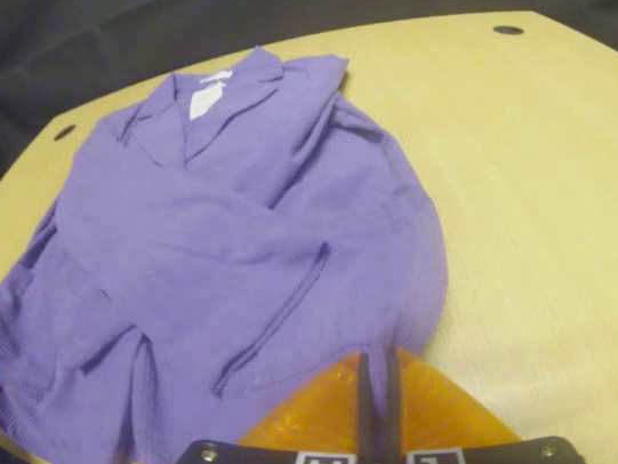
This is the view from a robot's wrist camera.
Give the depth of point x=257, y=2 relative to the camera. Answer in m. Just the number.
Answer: 0.560
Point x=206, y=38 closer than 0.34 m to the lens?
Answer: No.
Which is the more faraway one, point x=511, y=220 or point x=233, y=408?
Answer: point x=511, y=220
